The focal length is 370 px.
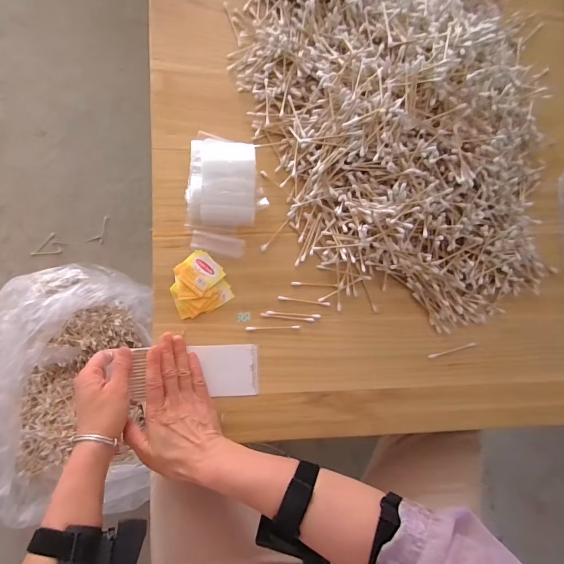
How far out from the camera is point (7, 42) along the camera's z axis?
928 millimetres

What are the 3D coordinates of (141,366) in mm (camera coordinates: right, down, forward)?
(-163, 99, 393)

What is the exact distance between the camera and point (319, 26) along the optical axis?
21.06 inches

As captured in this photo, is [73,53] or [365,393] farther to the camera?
[73,53]

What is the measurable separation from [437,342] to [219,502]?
12.91 inches

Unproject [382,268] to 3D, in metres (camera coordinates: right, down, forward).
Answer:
(0.120, -0.013, 0.480)

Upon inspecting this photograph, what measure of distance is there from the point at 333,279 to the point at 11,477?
2.312 ft

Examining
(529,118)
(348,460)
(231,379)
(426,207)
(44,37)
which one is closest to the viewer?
(231,379)

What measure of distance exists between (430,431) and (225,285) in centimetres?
32.2

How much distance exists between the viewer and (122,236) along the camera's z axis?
2.845 ft

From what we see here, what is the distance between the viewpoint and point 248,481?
332 millimetres

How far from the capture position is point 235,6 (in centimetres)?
54.0

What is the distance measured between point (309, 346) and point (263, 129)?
28.7 centimetres

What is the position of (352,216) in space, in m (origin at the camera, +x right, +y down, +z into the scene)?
(0.082, -0.076, 0.477)

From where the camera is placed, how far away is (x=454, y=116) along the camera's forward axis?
48.3cm

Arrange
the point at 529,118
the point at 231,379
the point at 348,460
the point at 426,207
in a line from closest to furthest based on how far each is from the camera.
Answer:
the point at 231,379 < the point at 426,207 < the point at 529,118 < the point at 348,460

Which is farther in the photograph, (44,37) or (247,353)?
(44,37)

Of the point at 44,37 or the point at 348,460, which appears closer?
the point at 348,460

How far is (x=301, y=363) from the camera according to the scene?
0.448 m

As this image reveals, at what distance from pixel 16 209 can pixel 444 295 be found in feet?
3.097

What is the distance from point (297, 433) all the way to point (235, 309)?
0.168 m

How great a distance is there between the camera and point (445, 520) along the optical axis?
281 millimetres

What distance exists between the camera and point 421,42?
0.505m
